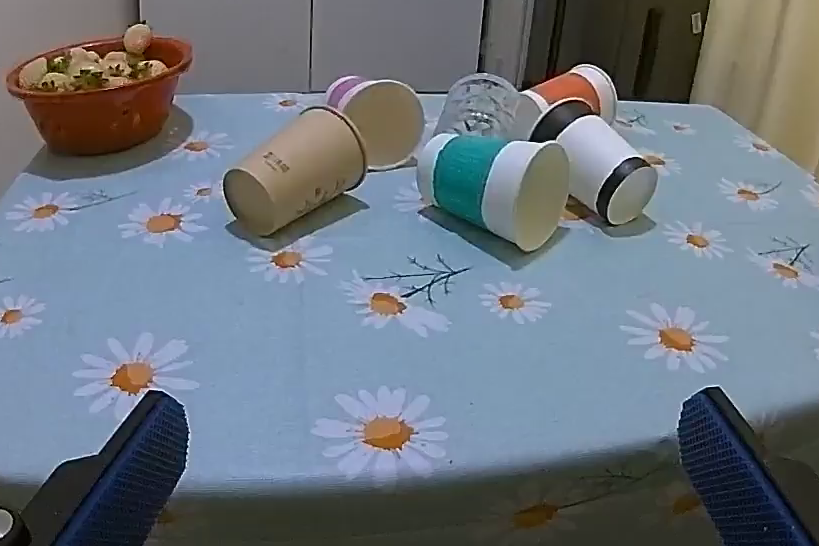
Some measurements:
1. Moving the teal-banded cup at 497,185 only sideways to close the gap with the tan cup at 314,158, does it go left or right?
Left
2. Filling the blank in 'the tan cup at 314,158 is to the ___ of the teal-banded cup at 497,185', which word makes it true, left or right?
Left
